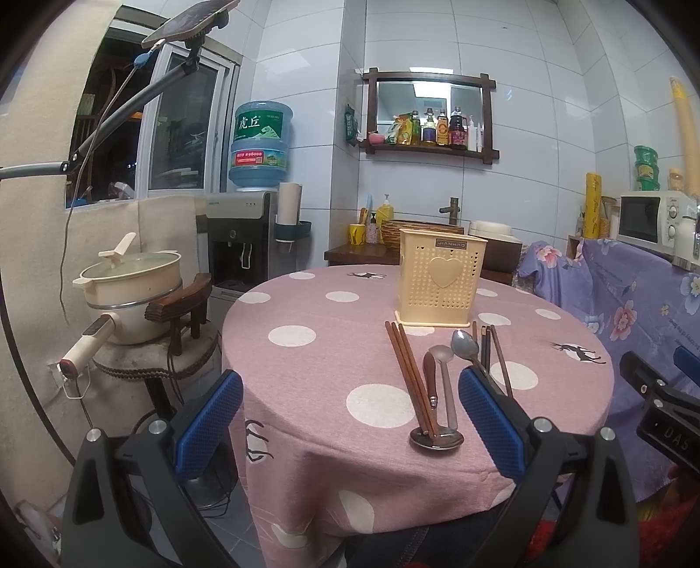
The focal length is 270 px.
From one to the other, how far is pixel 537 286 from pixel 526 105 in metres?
1.114

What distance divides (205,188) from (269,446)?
116.9cm

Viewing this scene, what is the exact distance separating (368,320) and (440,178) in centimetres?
119.0

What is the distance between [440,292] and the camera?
0.424m

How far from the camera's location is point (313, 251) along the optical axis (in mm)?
1226

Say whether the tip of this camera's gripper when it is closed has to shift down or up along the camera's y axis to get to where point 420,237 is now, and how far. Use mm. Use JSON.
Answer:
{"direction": "up", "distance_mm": 121}

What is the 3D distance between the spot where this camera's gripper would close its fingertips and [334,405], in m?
0.142

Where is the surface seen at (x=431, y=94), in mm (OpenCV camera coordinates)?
(467, -1148, 1179)

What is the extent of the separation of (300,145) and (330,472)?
1.249 meters

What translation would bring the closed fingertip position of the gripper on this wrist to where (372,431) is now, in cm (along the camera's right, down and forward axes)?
(2.0, 8.9, 8.6)

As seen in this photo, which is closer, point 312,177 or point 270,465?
point 270,465

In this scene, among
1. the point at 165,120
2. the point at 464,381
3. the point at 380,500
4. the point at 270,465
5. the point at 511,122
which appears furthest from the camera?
the point at 511,122

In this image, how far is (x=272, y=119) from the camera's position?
35.21 inches

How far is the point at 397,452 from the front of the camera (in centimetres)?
19.3

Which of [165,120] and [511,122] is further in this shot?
[511,122]

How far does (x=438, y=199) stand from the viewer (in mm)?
1357

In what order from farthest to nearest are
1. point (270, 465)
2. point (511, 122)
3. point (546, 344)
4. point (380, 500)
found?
point (511, 122) → point (546, 344) → point (270, 465) → point (380, 500)

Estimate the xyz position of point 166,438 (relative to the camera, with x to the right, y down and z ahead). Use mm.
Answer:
(-55, 44, 57)

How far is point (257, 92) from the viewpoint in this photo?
3.514 ft

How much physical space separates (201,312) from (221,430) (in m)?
0.574

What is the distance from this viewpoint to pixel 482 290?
669mm

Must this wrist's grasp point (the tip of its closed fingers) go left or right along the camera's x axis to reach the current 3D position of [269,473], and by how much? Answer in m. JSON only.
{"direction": "left", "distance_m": 0.092}

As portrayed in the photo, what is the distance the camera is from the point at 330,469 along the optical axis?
201 mm

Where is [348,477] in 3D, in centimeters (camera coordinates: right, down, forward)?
(-0.2, 16.4, 19.8)

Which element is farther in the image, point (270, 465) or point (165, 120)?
point (165, 120)

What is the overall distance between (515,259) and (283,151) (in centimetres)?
105.1

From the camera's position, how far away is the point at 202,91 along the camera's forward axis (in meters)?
0.863
